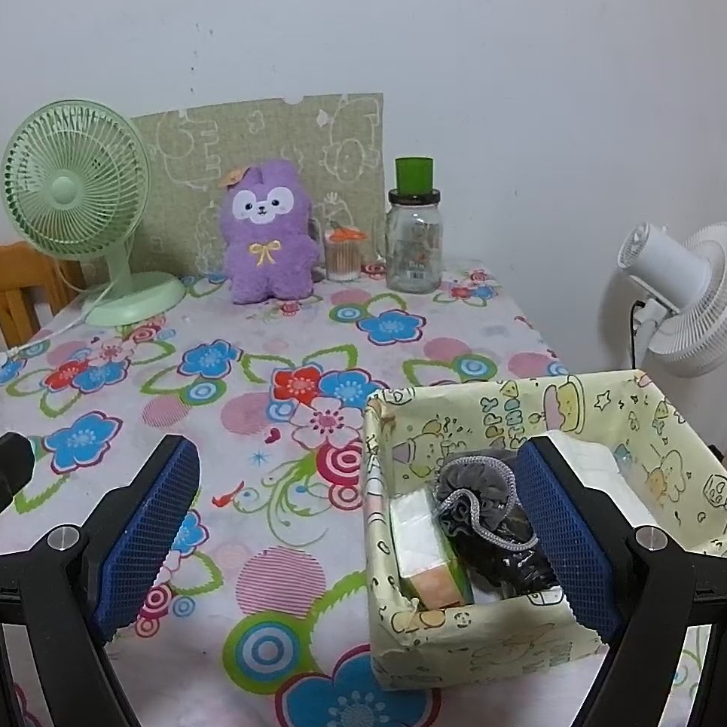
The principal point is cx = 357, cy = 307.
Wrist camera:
What is the position of the purple plush toy expressed in the camera frame? Axes: x right, y down, z forward. Answer in centimetres. Answer: [-12.0, -11.8, 62.8]
pos of the dark drawstring pouch relative to cam, x right, y down, z forward, in centimetres Answer: [6.2, 9.6, 20.4]
where is the green fan relative to the camera? answer as x, y, z in centimetres, using x right, y down, z forward. Answer: [-34.1, -14.4, 48.4]
